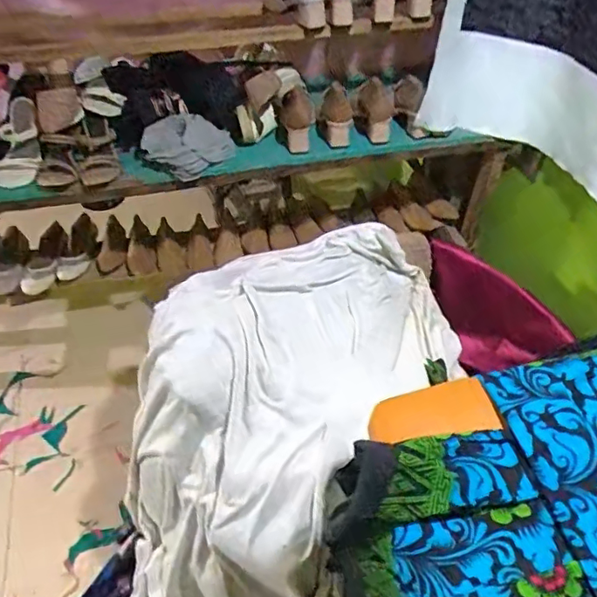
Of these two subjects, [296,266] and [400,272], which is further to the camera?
[400,272]

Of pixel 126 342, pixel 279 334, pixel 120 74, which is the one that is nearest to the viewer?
pixel 279 334

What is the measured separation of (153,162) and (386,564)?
3.242 feet

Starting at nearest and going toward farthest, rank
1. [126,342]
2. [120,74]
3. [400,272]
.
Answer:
[400,272], [120,74], [126,342]

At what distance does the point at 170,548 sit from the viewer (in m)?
1.015

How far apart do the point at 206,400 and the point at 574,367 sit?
0.539m

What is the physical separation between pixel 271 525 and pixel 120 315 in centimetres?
117.7

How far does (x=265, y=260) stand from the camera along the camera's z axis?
3.452 ft

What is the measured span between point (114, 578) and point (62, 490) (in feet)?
1.042

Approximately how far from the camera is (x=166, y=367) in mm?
934

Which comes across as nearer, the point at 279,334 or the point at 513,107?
the point at 279,334

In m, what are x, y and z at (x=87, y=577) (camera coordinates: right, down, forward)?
(-0.467, 0.618, 1.257)

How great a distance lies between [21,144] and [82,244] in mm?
536

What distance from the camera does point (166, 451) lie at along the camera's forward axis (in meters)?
0.939

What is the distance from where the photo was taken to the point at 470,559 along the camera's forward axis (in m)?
0.585

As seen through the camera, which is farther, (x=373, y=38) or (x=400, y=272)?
(x=373, y=38)

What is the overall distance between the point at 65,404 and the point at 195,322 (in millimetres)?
895

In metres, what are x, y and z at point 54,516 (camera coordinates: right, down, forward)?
(-0.616, 0.550, 1.434)

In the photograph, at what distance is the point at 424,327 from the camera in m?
1.078

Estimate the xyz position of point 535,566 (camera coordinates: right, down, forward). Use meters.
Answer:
(0.245, 0.278, 0.588)

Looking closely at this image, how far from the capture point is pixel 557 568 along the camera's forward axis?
583 millimetres

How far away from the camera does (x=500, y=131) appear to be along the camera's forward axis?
1710 millimetres

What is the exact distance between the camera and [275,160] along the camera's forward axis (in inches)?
54.38
